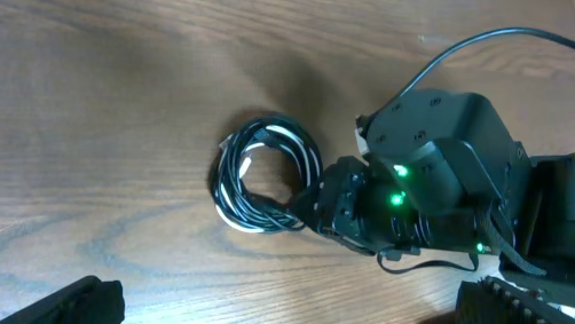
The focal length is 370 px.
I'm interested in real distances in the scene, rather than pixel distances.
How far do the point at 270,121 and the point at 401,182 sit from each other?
0.232 m

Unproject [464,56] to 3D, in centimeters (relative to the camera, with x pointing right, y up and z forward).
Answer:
(30.7, 18.2, 64.0)

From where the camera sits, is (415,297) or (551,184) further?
(415,297)

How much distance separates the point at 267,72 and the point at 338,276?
265 mm

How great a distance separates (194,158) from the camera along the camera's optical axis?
40.2cm

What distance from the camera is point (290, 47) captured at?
0.484 m

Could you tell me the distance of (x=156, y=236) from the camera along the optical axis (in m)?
0.371

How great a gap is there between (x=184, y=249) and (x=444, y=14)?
22.46 inches

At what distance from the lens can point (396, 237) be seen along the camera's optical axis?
11.21 inches

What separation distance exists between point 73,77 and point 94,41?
44mm

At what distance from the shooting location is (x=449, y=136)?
0.188 metres

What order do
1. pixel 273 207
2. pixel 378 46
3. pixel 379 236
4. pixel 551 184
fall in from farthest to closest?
pixel 378 46, pixel 273 207, pixel 379 236, pixel 551 184

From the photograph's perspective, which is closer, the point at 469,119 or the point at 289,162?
the point at 469,119

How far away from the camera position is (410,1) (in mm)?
604

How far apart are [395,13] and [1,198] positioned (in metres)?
0.560

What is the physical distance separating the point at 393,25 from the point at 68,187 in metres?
0.493

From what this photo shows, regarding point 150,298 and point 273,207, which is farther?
point 273,207

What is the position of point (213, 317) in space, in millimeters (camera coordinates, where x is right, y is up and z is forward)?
(-76, -160, 379)

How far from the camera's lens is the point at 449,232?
248 mm

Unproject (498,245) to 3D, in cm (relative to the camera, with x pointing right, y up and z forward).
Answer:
(12.3, -4.9, 21.4)

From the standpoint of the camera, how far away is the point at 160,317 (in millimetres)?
358

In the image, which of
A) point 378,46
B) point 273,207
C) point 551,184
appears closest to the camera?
point 551,184

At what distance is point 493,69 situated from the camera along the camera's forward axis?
2.197 feet
